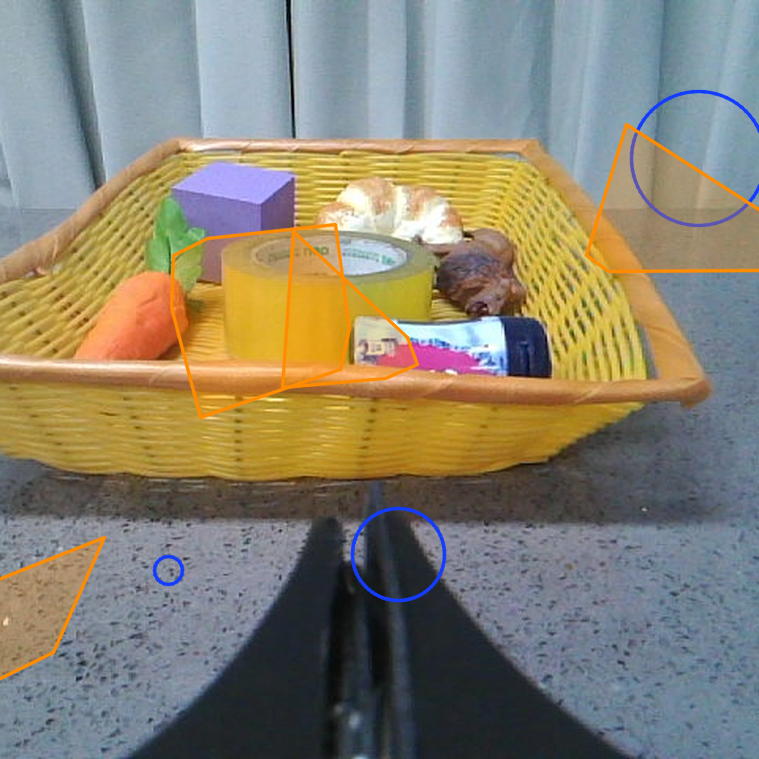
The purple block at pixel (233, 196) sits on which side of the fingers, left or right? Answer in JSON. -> {"answer": "left"}
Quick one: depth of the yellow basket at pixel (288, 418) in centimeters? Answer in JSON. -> {"answer_cm": 26.5}
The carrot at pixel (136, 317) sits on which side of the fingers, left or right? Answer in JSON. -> {"answer": "left"}
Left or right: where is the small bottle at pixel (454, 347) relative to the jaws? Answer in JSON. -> {"answer": "right"}
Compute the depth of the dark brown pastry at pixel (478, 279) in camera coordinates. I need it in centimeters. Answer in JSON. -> {"answer_cm": 44.2}
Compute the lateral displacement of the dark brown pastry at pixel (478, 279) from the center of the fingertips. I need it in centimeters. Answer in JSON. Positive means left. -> {"left_cm": -7.0}
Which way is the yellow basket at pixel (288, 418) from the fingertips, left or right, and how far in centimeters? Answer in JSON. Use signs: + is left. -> {"left_cm": 2.4}
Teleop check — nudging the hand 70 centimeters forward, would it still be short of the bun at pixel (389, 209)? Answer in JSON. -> {"answer": false}
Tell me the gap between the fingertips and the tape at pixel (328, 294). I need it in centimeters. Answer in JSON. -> {"answer_cm": 24.8}
